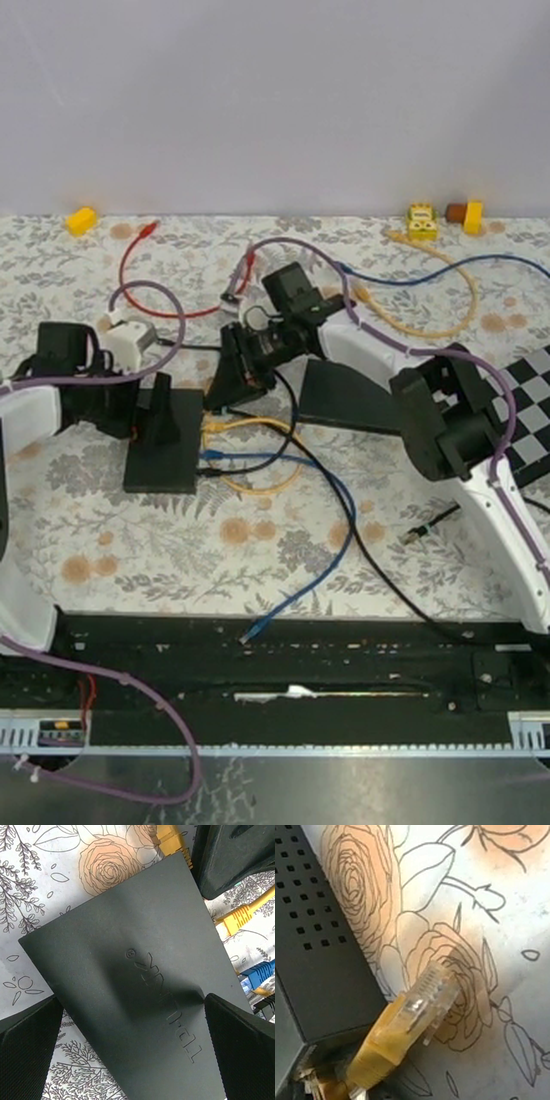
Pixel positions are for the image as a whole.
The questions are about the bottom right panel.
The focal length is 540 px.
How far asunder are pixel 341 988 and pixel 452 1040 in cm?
3.2

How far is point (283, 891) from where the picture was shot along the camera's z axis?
14.3 cm

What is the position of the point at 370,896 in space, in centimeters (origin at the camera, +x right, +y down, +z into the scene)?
(-1.1, -1.6, 13.5)

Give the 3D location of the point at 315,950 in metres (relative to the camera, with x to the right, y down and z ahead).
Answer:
(-0.025, -0.003, 0.136)

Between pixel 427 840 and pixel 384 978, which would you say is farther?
pixel 384 978

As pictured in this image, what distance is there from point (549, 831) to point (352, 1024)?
2.52 inches

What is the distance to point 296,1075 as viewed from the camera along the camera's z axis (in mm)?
136

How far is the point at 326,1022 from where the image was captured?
126 millimetres

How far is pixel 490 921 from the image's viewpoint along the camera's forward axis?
0.334 ft

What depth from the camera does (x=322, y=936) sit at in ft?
0.457

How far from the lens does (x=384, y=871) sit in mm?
128

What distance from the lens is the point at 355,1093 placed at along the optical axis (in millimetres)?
141

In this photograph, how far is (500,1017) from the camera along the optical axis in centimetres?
10.4

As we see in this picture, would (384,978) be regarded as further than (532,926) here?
Yes

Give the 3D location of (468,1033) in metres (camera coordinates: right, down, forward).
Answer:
(0.011, 0.015, 0.112)

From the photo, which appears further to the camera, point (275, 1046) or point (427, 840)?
point (275, 1046)

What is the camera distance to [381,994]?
13.7 centimetres

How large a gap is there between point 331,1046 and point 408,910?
0.125 feet

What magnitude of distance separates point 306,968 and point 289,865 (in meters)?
0.033

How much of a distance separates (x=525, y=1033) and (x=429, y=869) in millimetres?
39

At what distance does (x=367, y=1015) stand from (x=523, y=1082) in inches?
1.75
